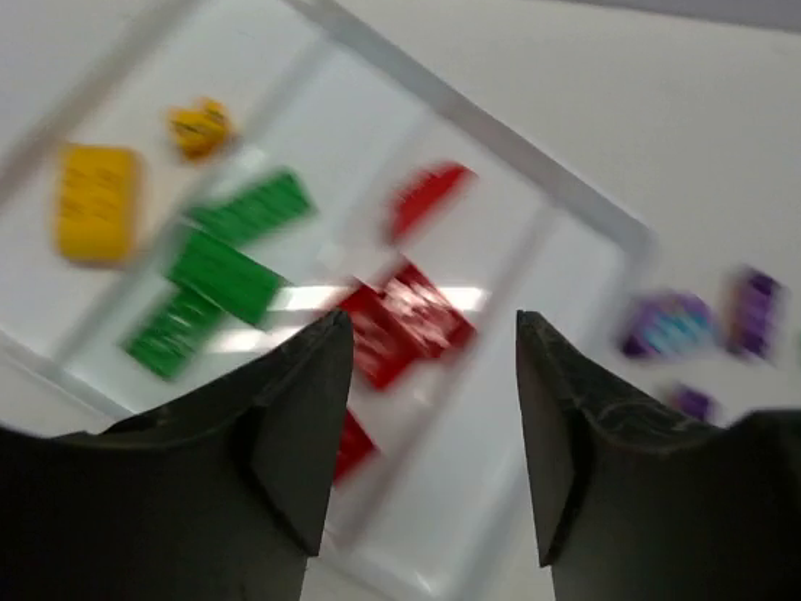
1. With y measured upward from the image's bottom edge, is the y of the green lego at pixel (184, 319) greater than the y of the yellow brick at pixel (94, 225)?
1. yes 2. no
2
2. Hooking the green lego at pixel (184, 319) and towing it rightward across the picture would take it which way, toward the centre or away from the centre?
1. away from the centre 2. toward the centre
2
